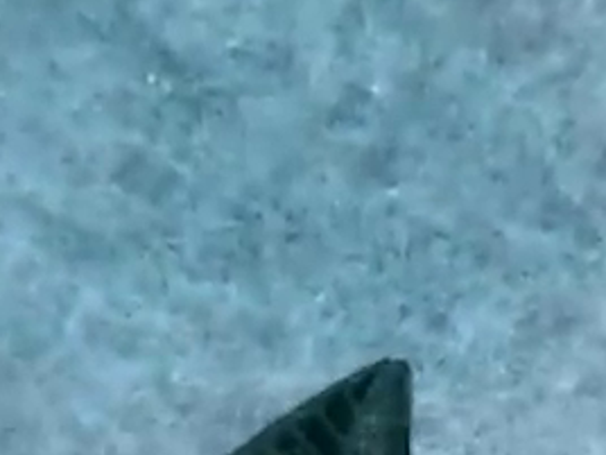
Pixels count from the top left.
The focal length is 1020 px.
Operator: If I'm looking through this camera, how far away is the point at (x=586, y=179)?
Robot: ~4.7 inches
Operator: If I'm looking through this camera, how far away is the point at (x=14, y=66)?
Robot: ~5.0 inches
Operator: If I'm looking through this camera, how far away is the point at (x=204, y=374)?
Robot: ~5.1 inches
Operator: If I'm looking through this camera, how far away is the point at (x=213, y=46)?
Robot: ~4.9 inches
Operator: If I'm looking through this camera, how far away is the point at (x=331, y=447)?
Robot: ~4.2 inches
